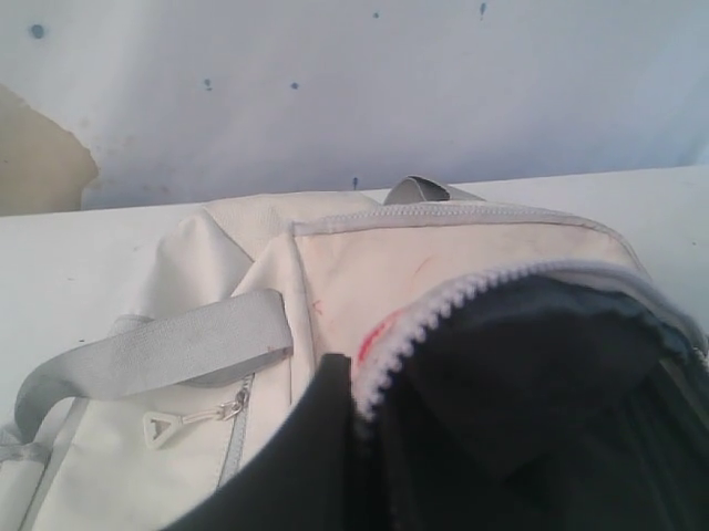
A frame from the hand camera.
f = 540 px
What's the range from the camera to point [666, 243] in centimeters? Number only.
50.8
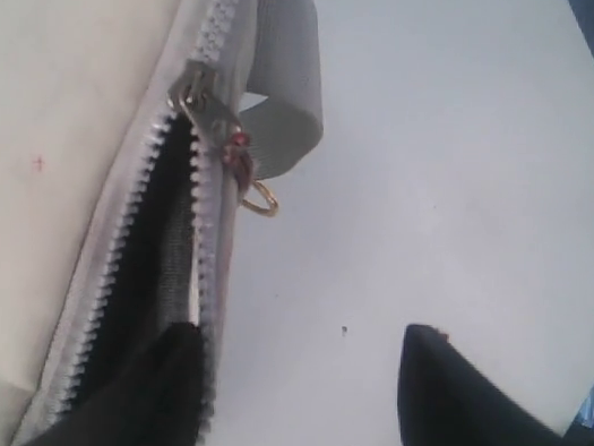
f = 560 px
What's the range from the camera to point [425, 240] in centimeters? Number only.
36.2
